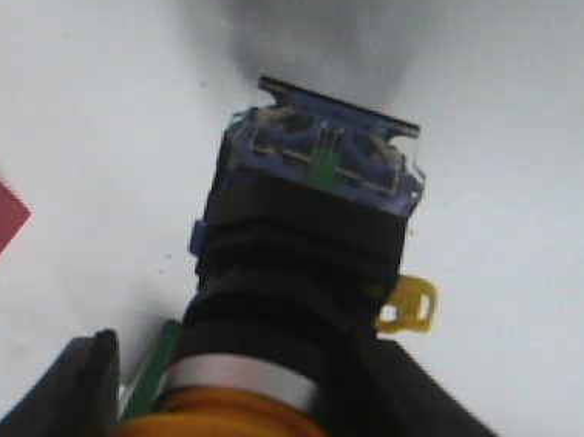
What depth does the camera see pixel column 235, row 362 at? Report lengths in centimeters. Depth: 10.4 cm.
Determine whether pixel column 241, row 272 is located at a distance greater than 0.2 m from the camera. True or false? false
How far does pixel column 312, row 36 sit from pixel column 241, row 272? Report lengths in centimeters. Best guess: 6.9 cm.
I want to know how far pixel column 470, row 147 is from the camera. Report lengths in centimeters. About 17.3 cm from the camera.
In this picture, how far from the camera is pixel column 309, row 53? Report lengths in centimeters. 16.8 cm or so.
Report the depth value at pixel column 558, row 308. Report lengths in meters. About 0.196 m.
